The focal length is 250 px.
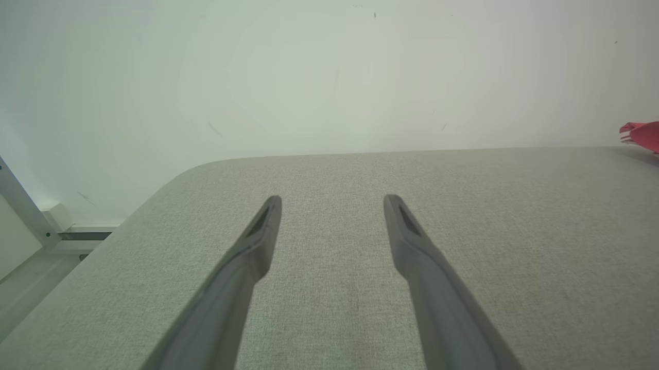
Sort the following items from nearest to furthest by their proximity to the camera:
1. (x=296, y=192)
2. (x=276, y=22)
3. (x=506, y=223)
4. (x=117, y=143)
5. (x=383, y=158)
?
(x=506, y=223) < (x=296, y=192) < (x=383, y=158) < (x=276, y=22) < (x=117, y=143)

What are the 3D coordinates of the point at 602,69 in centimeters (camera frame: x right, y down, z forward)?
(65.0, -30.4, 55.8)

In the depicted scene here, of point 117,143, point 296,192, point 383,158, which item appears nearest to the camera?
point 296,192

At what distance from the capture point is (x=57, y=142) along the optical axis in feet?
2.171

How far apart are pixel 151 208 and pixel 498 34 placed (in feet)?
2.489

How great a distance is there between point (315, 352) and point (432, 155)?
377 mm

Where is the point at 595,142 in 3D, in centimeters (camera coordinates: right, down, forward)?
(71.7, -14.5, 64.5)

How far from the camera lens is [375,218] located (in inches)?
11.57

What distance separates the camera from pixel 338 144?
65.5 cm

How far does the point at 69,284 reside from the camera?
0.840 feet

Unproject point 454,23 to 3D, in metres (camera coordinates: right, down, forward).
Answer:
(0.265, -0.370, 0.522)

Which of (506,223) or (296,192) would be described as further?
(296,192)

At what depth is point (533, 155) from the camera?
432mm

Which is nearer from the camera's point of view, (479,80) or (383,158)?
(383,158)

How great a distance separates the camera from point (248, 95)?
59.6 cm

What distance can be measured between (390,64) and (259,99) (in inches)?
12.41

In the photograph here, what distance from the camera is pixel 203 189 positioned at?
40.6cm

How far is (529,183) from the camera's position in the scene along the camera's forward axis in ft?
1.126

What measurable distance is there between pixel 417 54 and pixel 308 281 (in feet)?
1.813

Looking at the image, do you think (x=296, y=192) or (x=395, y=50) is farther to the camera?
(x=395, y=50)

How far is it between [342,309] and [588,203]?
332 mm

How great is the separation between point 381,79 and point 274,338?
56.6 centimetres

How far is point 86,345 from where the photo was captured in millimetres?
195
